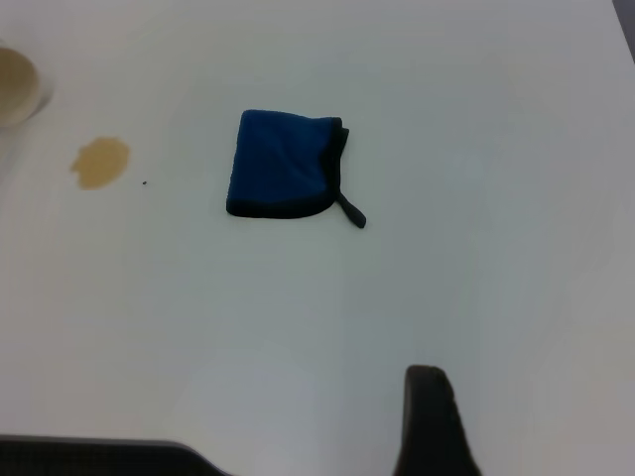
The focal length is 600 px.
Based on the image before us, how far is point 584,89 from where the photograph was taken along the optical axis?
25.69 inches

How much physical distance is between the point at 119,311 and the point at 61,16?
411 mm

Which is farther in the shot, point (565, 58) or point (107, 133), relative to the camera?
point (565, 58)

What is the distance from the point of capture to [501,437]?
1.499ft

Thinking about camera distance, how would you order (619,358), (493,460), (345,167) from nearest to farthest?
(493,460)
(619,358)
(345,167)

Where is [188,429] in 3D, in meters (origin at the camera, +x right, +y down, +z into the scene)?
(-0.094, 0.142, 0.461)

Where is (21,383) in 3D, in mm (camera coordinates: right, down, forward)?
(-230, 111, 482)

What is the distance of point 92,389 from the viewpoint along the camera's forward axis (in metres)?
0.48

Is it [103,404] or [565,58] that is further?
[565,58]

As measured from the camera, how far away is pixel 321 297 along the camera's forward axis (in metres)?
0.52

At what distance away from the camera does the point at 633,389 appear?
47.6 cm

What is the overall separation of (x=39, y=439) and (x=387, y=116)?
0.44m

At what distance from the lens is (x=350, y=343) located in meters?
0.50

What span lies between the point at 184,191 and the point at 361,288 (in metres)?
0.20

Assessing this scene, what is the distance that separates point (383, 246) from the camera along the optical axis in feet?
1.80

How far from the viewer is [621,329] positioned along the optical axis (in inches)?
19.81

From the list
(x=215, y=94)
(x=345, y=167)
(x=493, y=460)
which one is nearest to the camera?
(x=493, y=460)

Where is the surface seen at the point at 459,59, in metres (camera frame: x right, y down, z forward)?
(0.165, -0.205, 0.679)

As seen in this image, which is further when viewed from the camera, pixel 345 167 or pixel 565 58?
pixel 565 58

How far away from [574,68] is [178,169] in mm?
443

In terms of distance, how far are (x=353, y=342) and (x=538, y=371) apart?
0.15 m

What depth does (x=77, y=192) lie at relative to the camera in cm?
58.2

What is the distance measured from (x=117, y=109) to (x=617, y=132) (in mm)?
517
